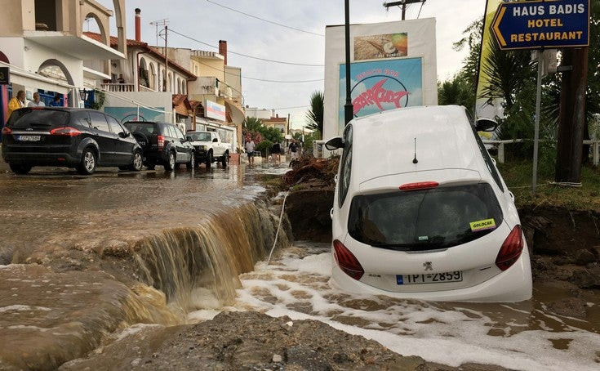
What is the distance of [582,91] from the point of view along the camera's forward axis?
815cm

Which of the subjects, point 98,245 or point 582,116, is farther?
point 582,116

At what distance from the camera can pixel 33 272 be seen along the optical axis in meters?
3.56

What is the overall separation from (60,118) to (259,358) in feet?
35.6

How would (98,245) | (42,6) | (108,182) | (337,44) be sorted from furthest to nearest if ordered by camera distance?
(42,6) → (337,44) → (108,182) → (98,245)

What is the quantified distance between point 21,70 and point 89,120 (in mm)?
6408

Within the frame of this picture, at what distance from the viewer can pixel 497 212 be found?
4410 mm

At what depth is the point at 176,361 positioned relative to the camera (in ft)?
7.50

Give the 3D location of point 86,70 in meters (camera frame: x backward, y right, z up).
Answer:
(-22.86, -10.06, 5.42)

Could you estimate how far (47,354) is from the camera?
2.24 metres

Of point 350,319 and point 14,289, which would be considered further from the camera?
point 350,319

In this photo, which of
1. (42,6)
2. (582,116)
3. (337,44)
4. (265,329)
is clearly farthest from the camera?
(42,6)

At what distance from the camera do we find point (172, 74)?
41156 mm

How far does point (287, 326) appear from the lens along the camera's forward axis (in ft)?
9.24

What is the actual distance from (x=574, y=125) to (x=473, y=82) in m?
6.95

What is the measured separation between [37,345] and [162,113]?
2814cm

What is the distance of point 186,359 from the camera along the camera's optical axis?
2311mm

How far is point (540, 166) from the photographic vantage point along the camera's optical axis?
976 centimetres

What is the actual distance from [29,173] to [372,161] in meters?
10.9

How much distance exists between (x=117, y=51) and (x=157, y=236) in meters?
20.1

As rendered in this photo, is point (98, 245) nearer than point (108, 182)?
Yes

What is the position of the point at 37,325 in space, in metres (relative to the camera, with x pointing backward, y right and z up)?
(-2.53, -1.37, -0.73)

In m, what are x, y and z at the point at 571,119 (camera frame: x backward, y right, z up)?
(-8.20, 4.59, 1.11)
